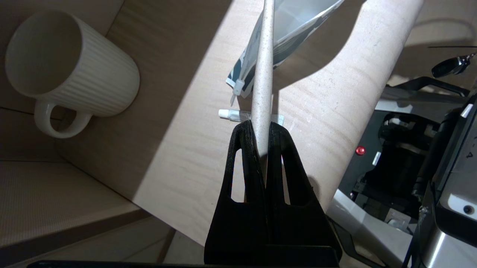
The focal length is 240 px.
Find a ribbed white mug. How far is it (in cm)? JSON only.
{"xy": [60, 63], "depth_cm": 25.0}
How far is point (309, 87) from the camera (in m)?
0.272
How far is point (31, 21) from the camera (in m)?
0.239
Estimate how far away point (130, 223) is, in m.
0.284
